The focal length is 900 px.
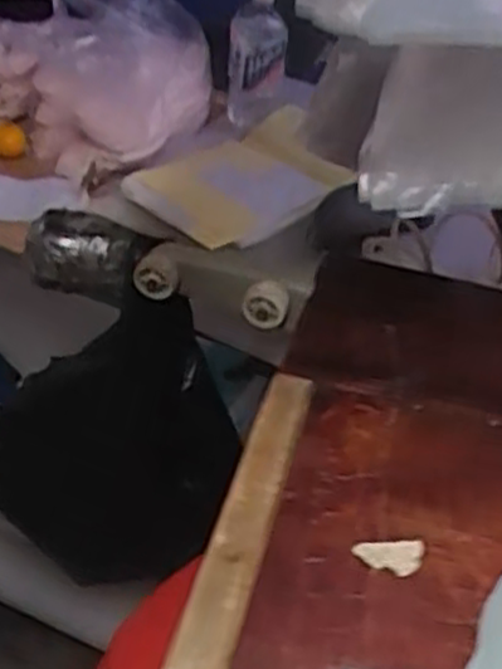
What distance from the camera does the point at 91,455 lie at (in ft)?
3.550

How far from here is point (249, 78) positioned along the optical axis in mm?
1329

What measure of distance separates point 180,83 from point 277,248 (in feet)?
1.053

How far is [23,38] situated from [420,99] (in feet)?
2.664

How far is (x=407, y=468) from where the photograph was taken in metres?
0.651

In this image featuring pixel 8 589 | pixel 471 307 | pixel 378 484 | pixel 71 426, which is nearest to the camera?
pixel 378 484

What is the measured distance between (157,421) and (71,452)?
0.131m

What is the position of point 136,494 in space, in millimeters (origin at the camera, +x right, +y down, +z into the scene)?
(-140, 197, 1098)

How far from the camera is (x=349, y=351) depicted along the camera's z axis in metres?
0.745

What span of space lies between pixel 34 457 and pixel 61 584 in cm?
37.5

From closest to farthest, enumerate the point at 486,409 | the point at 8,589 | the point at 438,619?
1. the point at 438,619
2. the point at 486,409
3. the point at 8,589

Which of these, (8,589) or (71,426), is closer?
(71,426)

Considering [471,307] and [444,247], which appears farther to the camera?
[444,247]

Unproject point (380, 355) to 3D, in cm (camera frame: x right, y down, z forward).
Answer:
(10.7, 1.7, 74.1)

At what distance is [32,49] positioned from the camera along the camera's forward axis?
121.9cm

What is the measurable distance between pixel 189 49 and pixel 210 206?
0.277m

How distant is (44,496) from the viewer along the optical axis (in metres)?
1.128

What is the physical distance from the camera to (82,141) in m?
1.225

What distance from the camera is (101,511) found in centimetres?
111.9

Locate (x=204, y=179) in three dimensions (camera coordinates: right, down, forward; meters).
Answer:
(-0.062, -0.209, 1.218)

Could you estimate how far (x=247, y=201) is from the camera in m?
1.177

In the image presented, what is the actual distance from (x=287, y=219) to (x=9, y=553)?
0.691 metres

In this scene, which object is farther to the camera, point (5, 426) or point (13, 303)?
point (13, 303)
